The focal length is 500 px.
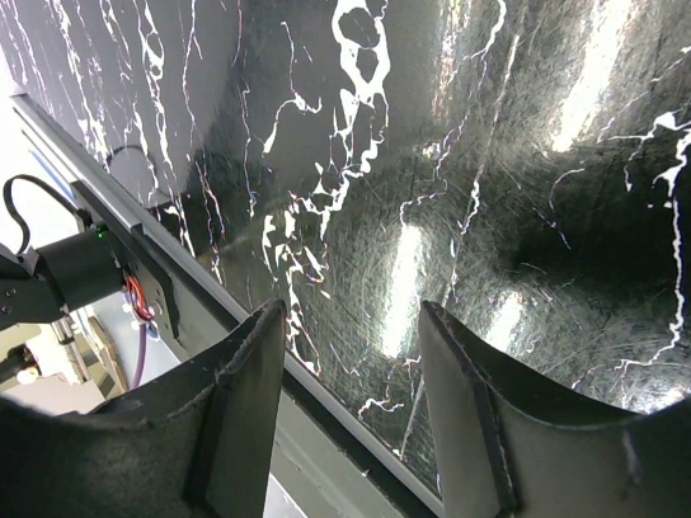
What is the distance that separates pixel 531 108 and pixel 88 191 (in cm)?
47.2

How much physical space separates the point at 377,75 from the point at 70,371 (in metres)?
1.466

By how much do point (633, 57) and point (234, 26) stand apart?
15.2cm

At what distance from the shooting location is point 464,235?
0.493 ft

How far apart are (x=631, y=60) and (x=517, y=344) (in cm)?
8.6

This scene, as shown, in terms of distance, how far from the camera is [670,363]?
0.117 metres

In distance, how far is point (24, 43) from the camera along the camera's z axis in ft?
1.487

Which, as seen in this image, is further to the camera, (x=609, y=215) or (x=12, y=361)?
(x=12, y=361)

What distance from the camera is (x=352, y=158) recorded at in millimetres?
175

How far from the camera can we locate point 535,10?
10.8cm

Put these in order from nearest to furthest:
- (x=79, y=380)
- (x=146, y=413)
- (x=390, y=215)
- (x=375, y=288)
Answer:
(x=146, y=413)
(x=390, y=215)
(x=375, y=288)
(x=79, y=380)

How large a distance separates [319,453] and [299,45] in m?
0.237

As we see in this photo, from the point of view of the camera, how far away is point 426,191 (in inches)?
6.09

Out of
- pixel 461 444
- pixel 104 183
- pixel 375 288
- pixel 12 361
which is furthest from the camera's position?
pixel 12 361

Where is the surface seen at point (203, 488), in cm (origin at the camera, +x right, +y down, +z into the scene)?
(-2.0, 3.3, 7.3)

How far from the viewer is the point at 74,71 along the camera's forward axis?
378 mm

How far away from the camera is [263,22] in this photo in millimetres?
182

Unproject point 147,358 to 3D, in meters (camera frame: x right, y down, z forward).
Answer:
(-0.228, 0.115, 0.580)

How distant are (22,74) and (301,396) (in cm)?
46.1

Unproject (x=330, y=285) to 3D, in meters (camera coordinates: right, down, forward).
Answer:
(-0.006, 0.011, 0.220)

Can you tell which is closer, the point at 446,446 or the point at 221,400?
the point at 221,400

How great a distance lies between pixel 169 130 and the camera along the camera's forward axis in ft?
0.936

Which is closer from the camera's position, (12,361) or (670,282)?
(670,282)
